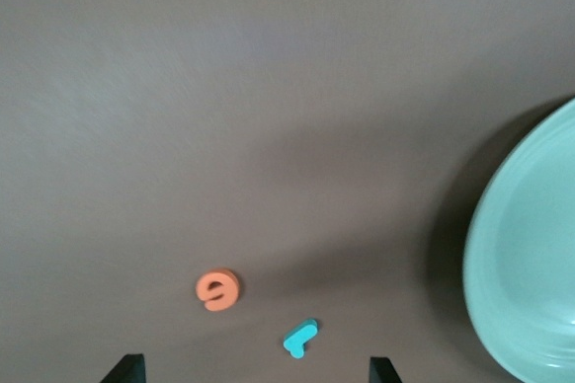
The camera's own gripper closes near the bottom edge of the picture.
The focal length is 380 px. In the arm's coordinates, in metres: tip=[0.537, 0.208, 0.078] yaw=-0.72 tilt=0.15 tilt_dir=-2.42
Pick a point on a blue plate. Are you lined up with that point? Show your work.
Blue plate: pixel (533, 245)
Where the gripper would land: (270, 284)
Gap right in the picture: about 0.161 m
Gap up in the picture: about 0.027 m
Picture right, in the arm's axes = (cos(yaw), sin(yaw)) = (cos(-0.72), sin(-0.72)) = (0.752, -0.659)
Picture up, in the arm's axes = (-sin(yaw), cos(yaw)) = (0.659, 0.752)
Move = gap right * picture right + gap up * picture up = 0.161 * (0.752, -0.659) + 0.027 * (0.659, 0.752) = (0.139, -0.086) m
Target = tip + move = (0.537, 0.208) + (0.139, -0.086) = (0.676, 0.122) m
Distance to move = sqrt(0.139^2 + (-0.086)^2) = 0.163 m
Lined up (within 0.02 m)? 0.163 >= 0.02, so no
